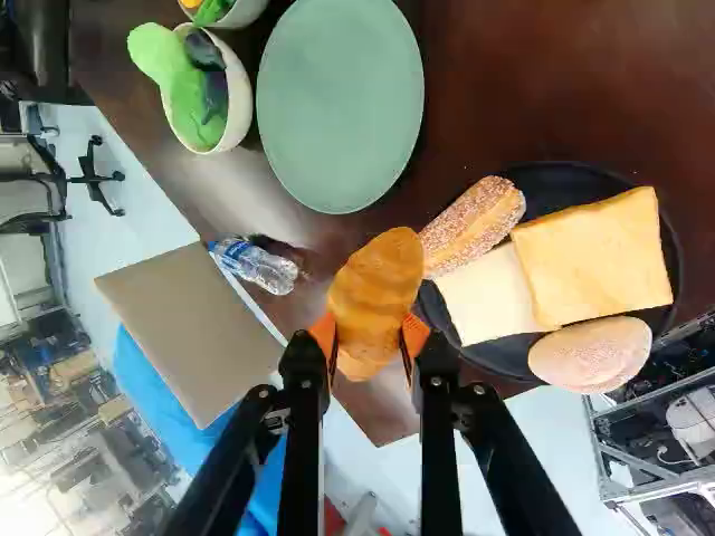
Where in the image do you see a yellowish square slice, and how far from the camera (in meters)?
(598, 262), 0.248 meters

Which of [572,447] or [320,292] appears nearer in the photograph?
[320,292]

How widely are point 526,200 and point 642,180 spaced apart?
0.095m

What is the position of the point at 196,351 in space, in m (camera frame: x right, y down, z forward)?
(-0.461, 0.190, 0.714)

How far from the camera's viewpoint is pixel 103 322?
137.35 inches

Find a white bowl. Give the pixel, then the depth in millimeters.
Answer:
(237, 112), 376 millimeters

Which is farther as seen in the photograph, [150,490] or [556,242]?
[150,490]

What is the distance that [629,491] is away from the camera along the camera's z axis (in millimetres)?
539

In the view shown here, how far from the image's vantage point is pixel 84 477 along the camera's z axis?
3.800 metres

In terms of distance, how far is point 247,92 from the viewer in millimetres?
380

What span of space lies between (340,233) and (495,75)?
0.262 meters

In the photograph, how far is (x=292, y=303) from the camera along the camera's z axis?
514mm

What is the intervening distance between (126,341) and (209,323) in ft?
5.138

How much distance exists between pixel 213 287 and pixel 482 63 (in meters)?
0.846

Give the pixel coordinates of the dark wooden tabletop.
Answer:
(536, 78)

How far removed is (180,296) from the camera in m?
0.757

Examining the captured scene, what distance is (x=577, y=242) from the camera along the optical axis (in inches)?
9.84

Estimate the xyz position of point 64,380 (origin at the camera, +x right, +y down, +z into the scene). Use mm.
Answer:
(-4744, 1554, 4038)

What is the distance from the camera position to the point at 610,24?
0.219 meters

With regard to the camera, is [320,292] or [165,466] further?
[165,466]

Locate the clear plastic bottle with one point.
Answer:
[255, 265]

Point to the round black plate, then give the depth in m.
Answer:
(547,184), 0.270 m

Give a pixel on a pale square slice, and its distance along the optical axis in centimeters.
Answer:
(492, 295), 31.5 centimeters
